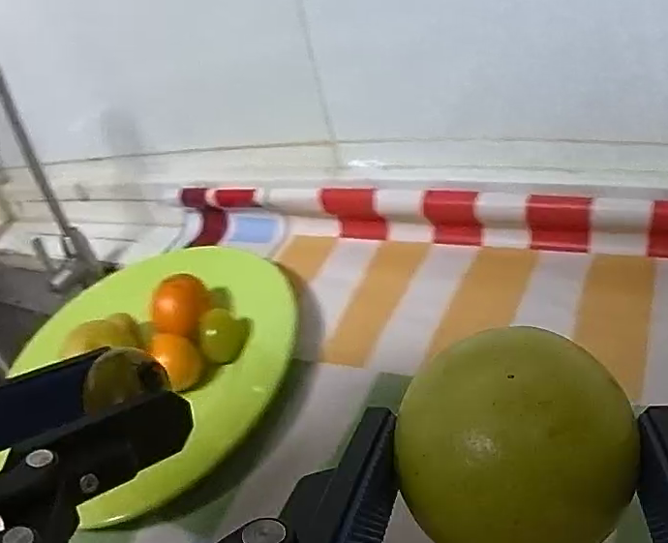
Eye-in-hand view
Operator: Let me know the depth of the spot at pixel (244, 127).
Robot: 0.429 m
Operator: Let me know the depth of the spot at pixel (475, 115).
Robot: 0.336 m
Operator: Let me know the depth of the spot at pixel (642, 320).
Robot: 0.272 m
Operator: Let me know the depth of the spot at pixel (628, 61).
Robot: 0.269 m
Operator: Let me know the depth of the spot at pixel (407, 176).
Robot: 0.374 m
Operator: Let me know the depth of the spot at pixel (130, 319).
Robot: 0.358 m
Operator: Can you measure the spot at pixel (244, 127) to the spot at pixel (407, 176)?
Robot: 0.134 m
